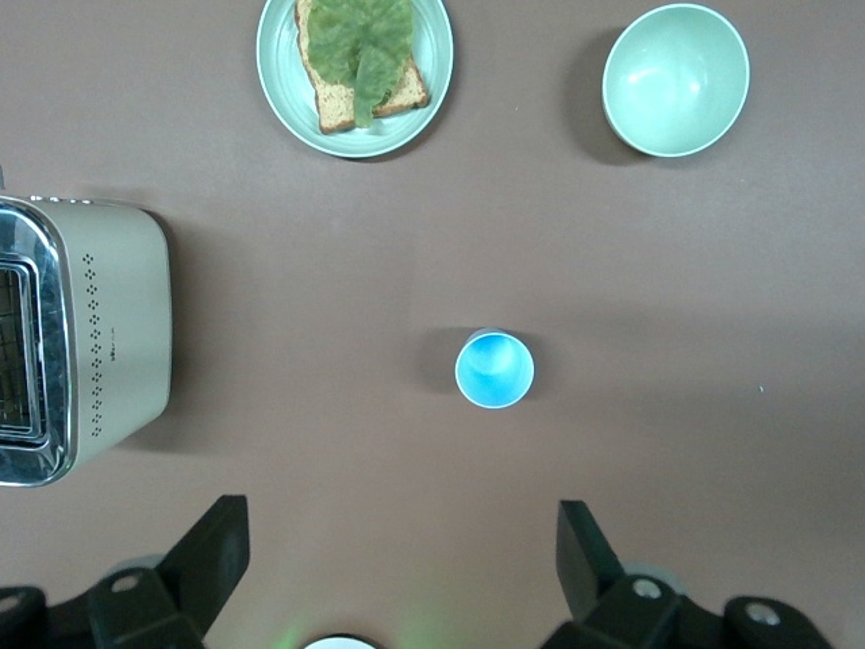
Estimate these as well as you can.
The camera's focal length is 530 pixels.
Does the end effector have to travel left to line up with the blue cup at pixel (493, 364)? Nope
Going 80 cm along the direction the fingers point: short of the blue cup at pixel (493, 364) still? Nope
